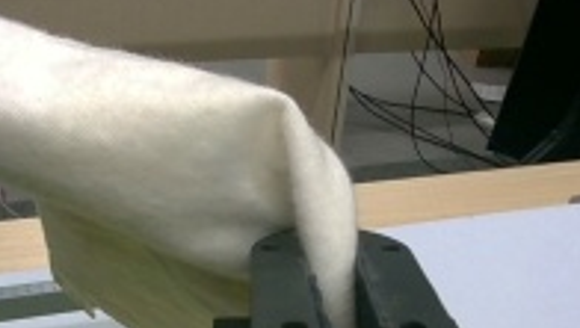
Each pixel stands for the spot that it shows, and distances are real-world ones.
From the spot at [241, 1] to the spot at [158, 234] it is 1.63 metres.
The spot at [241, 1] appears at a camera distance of 1.70 metres.
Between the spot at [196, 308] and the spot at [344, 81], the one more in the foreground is the spot at [196, 308].
